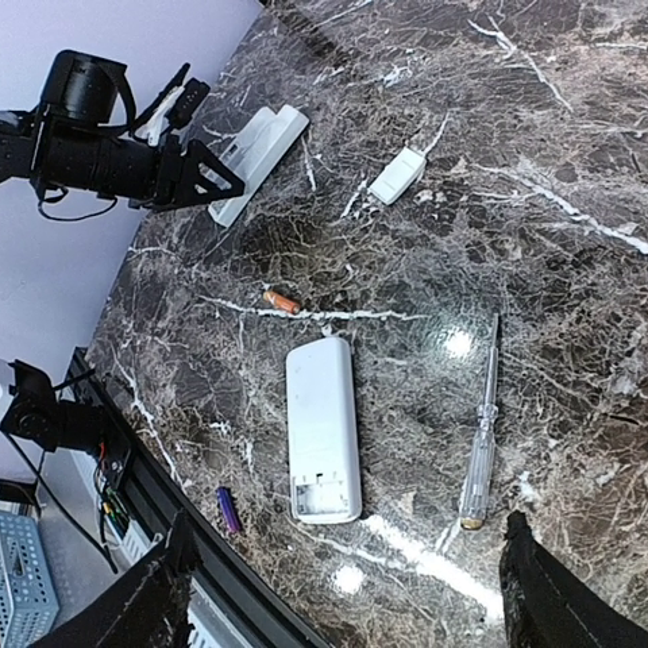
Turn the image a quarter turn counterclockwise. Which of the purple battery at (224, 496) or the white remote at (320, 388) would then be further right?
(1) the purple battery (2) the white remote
(1) the purple battery
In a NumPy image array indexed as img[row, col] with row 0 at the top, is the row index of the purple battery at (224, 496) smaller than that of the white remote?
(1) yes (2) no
(2) no
